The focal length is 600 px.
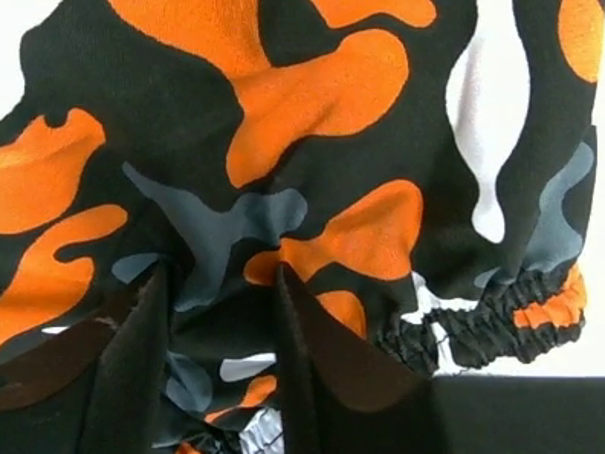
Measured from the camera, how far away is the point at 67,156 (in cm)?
12.4

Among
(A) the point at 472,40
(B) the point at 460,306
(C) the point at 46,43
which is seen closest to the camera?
(C) the point at 46,43

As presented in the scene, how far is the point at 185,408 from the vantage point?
0.144m

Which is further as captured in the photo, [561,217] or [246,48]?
[561,217]

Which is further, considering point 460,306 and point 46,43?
point 460,306

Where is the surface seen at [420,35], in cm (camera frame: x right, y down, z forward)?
(2.6, -4.2, 13.0)

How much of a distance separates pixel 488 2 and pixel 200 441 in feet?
0.405

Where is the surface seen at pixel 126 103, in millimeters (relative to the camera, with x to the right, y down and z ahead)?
(-37, -26, 118)

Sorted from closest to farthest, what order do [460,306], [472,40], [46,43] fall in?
[46,43] → [472,40] → [460,306]

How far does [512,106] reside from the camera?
14.2cm

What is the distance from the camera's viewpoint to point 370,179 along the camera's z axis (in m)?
0.139

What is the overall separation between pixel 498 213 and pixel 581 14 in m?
0.050

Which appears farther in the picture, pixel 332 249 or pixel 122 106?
pixel 332 249

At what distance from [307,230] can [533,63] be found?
0.065 metres

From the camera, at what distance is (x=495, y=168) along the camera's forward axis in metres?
0.147

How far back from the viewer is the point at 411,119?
136mm

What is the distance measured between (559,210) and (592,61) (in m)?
0.040

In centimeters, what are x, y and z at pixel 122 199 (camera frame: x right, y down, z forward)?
(-4.1, -0.6, 13.1)

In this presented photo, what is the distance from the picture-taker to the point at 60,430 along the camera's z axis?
0.211 feet

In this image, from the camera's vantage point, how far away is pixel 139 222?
0.442 ft

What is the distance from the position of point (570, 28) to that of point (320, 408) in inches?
4.49

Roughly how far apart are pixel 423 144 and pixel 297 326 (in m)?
0.061

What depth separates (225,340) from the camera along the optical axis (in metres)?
0.141
